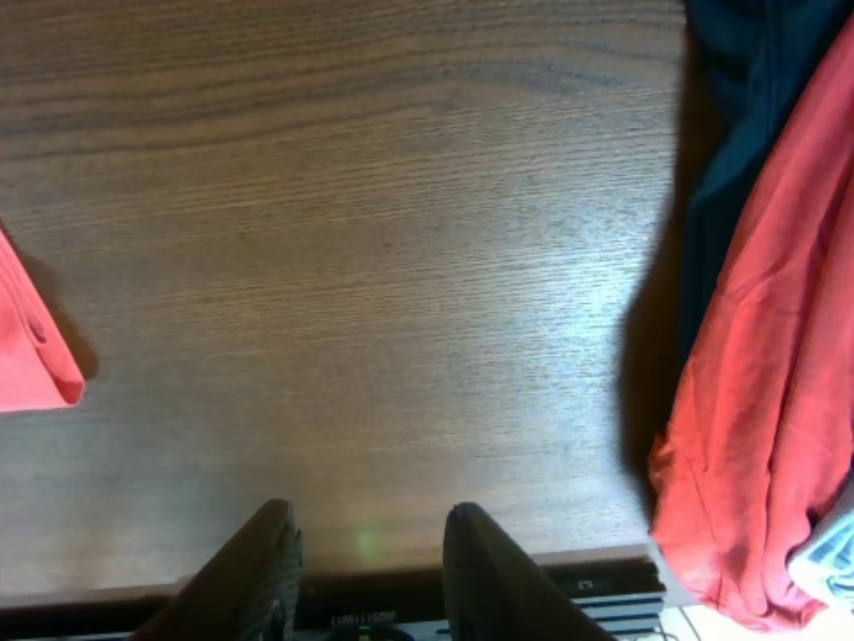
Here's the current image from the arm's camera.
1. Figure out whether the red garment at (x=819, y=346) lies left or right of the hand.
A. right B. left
A
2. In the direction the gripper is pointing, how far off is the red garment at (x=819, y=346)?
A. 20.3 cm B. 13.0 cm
B
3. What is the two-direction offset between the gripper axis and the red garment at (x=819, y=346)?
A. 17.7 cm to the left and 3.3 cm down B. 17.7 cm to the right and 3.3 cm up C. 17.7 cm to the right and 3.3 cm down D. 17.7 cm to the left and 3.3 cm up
C
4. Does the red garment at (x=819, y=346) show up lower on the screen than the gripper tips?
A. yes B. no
B
